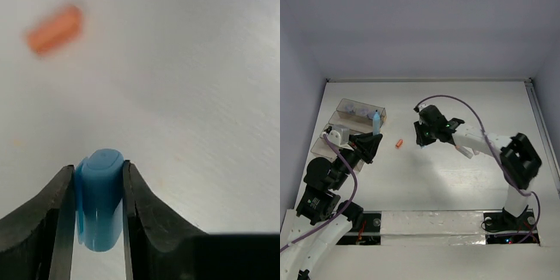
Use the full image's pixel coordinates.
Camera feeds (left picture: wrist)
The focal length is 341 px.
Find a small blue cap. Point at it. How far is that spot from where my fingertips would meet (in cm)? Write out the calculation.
Where the fingertips would meet: pixel (99, 172), depth ≈ 14.9 cm
Small blue cap: pixel (100, 207), depth ≈ 13.6 cm
Ahead = object depth − fingertip depth = 13.6 − 14.9 = -1.3 cm
Right of the fingertips ≈ 0.1 cm
Down from the fingertips ≈ 1.2 cm
Straight-line distance = √(ahead² + right² + down²) = √((-1.3)² + 0.1² + 1.2²) = 1.8 cm
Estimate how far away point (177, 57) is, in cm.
22.4
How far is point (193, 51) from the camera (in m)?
0.221
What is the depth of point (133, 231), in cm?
8.0
